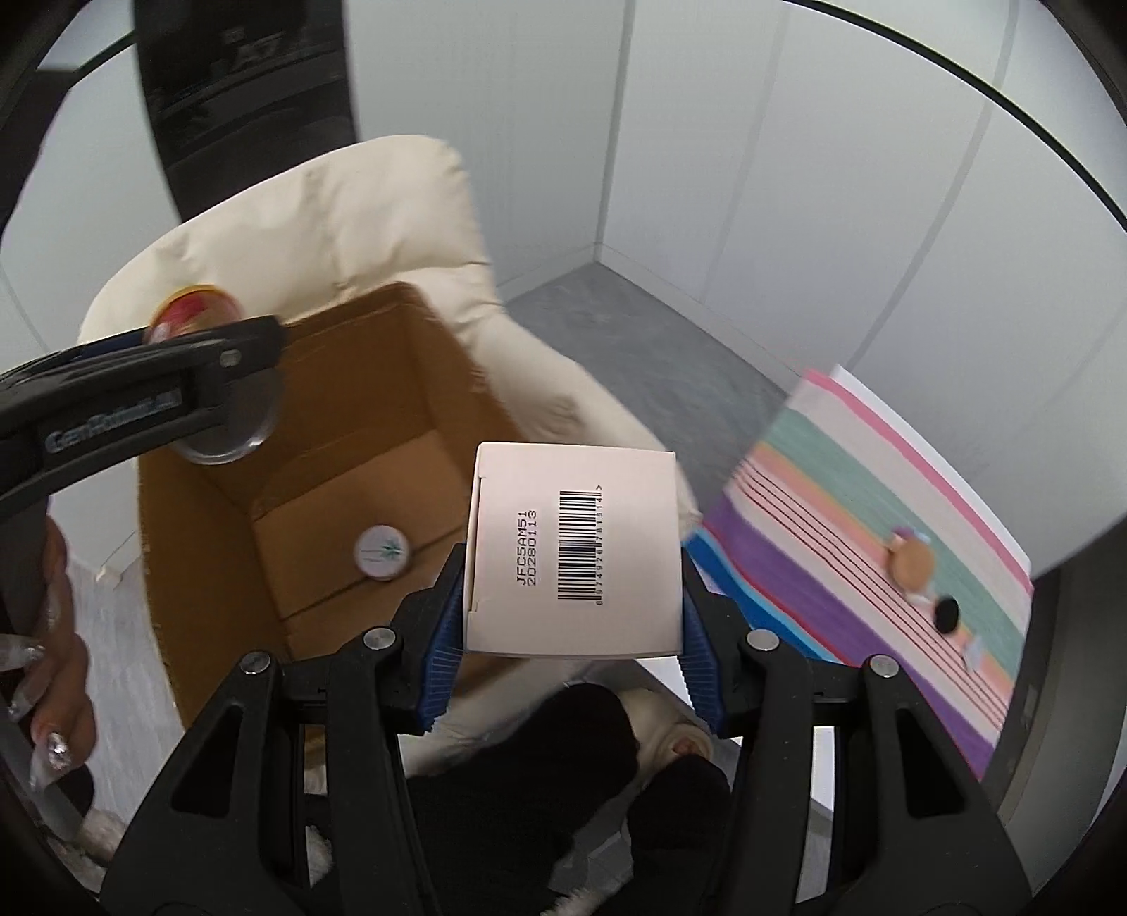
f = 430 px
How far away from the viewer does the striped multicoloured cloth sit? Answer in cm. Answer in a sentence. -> The estimated depth of the striped multicoloured cloth from the camera is 41.6 cm.
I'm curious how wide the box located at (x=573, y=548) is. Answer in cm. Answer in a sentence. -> The physical width of the box located at (x=573, y=548) comes out to 4.7 cm.
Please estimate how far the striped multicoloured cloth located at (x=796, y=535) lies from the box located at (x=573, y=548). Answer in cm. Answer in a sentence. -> In the real scene, the striped multicoloured cloth located at (x=796, y=535) and the box located at (x=573, y=548) are separated by 41.7 cm, point to point.
